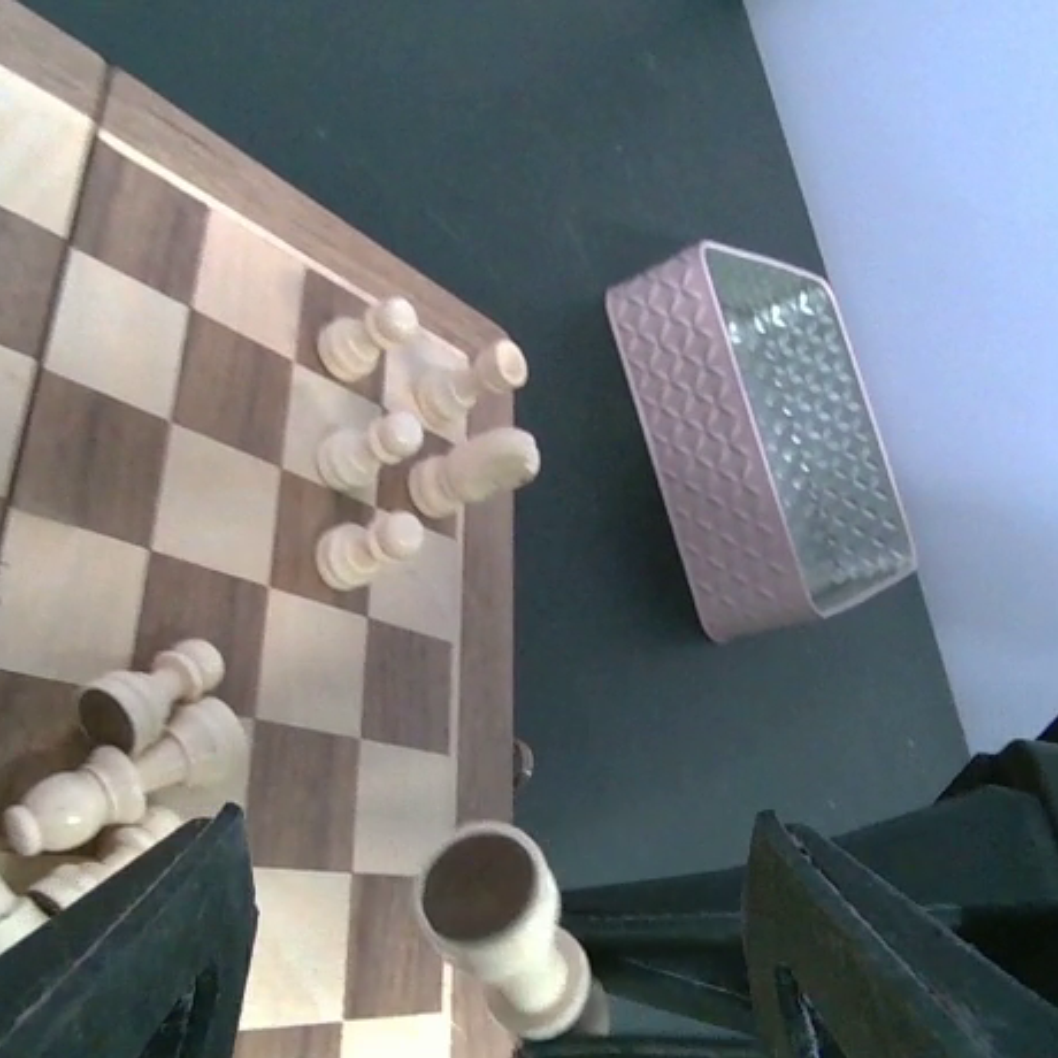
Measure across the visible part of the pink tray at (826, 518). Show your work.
Real size: about 16.9 cm
Edges: (704, 242), (817, 616)
Size in pixels = sqrt((817 - 704)^2 + (616 - 242)^2) = 391 px
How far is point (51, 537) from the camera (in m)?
0.172
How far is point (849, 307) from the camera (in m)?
0.724
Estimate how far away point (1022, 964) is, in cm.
13.3
